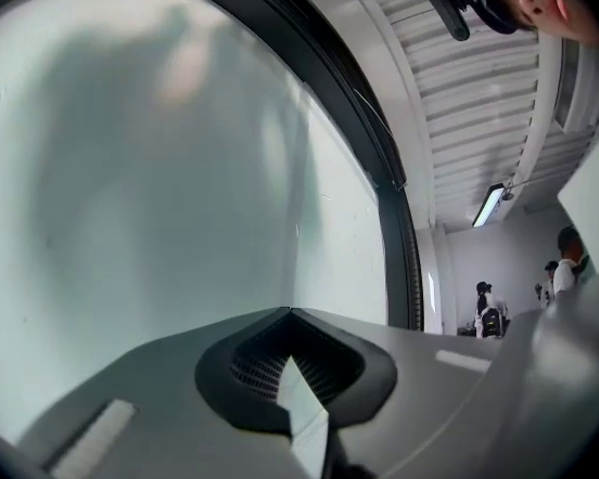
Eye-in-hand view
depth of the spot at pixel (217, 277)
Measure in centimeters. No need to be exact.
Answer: 10
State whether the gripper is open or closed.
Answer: It isn't clear from this photo, as no gripper jaws can be plainly made out.
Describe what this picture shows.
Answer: A wide-angle view shows a large pale, cloudy panel with a dark curved edge, a grey surface with a black-rimmed opening below it, and a white room with a few people in the background on the right.
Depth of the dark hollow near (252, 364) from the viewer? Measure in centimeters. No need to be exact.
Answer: 7
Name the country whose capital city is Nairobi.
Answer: Kenya
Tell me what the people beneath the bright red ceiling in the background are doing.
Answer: The ceiling is white rather than red, and the people in the background appear to be standing, though what they are doing isn't clear.
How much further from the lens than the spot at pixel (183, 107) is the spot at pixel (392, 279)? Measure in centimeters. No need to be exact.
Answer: 34
